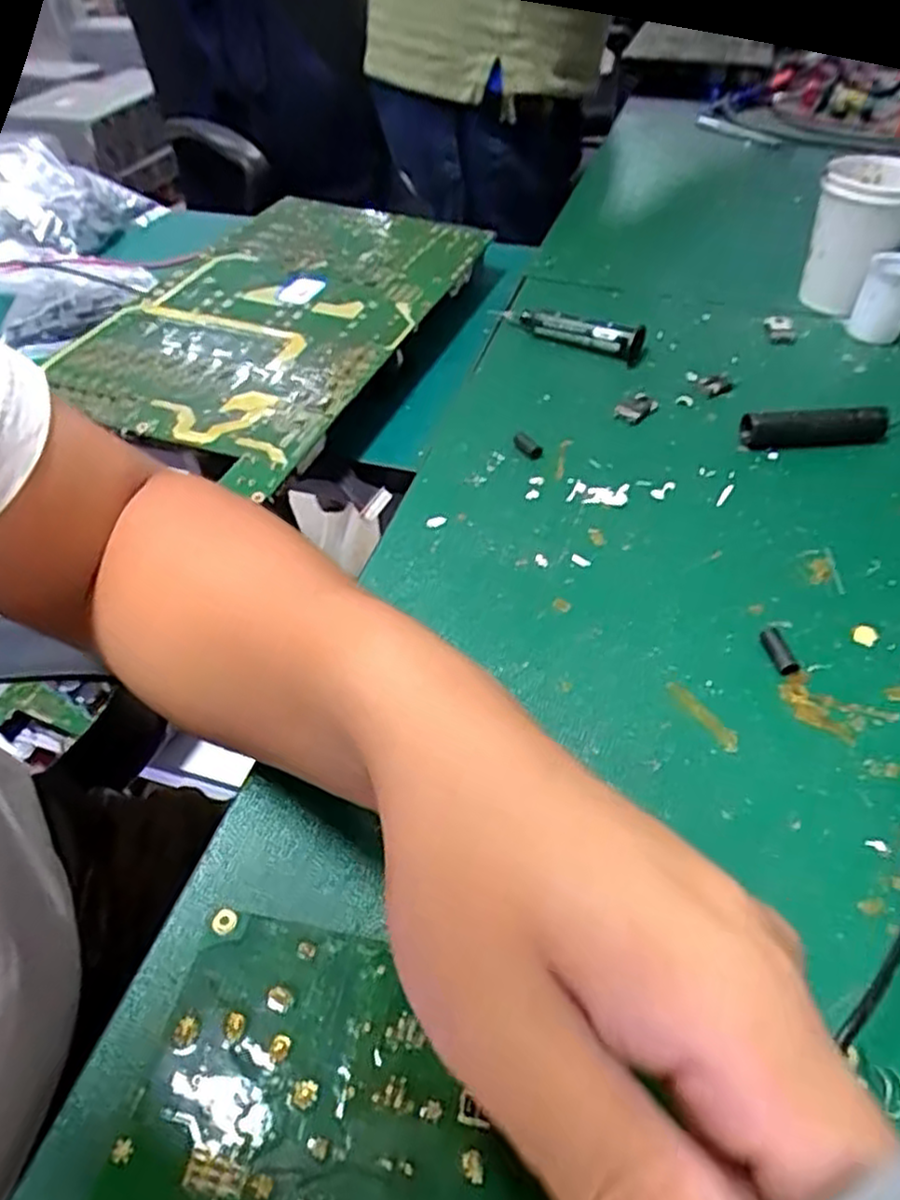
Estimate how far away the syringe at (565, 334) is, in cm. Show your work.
Edges: (500, 316), (646, 338)
True size: about 10.7 cm
Size in pixels = sqrt((646 - 500)^2 + (338 - 316)^2) = 148 px
Focal length: about 740 px
Distance from the camera = focal length * true size / size in pixels = 740 * 10.7 / 148 = 53.5 cm
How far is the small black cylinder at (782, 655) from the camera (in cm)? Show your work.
Edges: (764, 629), (793, 676)
True size: about 2.5 cm
Size in pixels = sqrt((793 - 764)^2 + (676 - 629)^2) = 55 px
Distance from the camera = focal length * true size / size in pixels = 740 * 2.5 / 55 = 33.6 cm
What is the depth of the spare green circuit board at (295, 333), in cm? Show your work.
Edges: (479, 230), (246, 497)
True size: about 24.5 cm
Size in pixels = sqrt((479 - 246)^2 + (497 - 230)^2) = 354 px
Distance from the camera = focal length * true size / size in pixels = 740 * 24.5 / 354 = 51.2 cm
